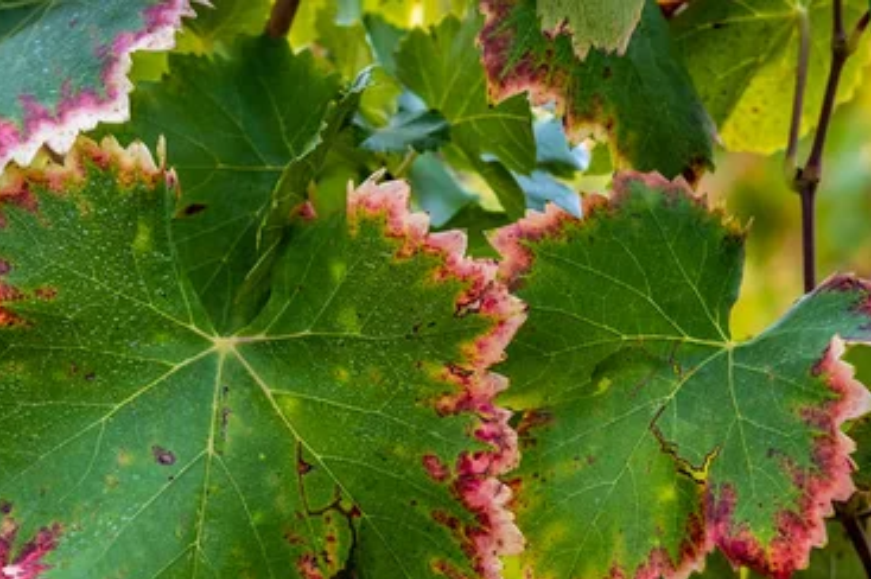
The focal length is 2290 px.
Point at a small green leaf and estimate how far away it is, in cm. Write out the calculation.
Position in the image: (670, 397)
Edge pixels: (627, 174), (698, 563)
Apparent span = sqrt((698 - 627)**2 + (563 - 174)**2) = 395 px
Physical span ~ 9.1 cm
Depth = focal length * physical span / apparent span = 2290 * 9.1 / 395 = 52.8 cm
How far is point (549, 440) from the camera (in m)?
0.53
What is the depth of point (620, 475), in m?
0.53
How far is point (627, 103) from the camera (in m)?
0.56
